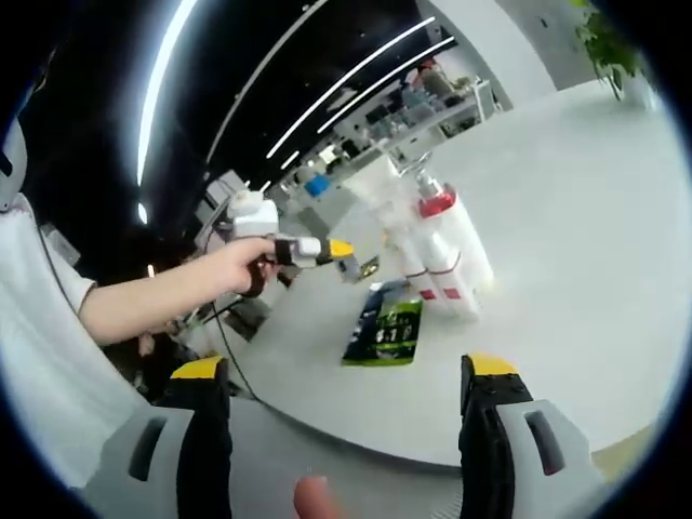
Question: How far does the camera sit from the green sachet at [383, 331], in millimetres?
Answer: 301 mm or so.

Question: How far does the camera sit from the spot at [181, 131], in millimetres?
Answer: 479 mm or so.

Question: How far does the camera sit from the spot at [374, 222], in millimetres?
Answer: 700 mm or so.

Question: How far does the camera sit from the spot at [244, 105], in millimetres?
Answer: 2986 mm or so.

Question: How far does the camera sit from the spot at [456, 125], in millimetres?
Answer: 2886 mm or so.

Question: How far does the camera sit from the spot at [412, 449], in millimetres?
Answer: 145 mm or so.

